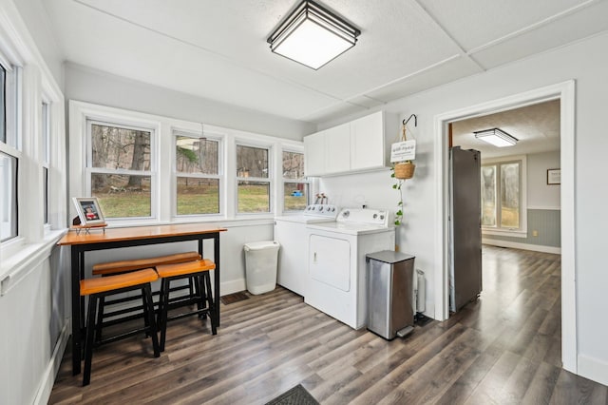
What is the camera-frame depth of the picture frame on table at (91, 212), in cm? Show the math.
Opposite edges: (72, 198), (105, 225)
Actual size across the line of sight ≈ 36.9 cm
Size in pixels = √((105 - 72)² + (225 - 198)²) = 43 px
Focal length ≈ 260 px
Distance from the camera = focal length × actual size / size in pixels = 260 × 36.9 / 43 = 223.1 cm
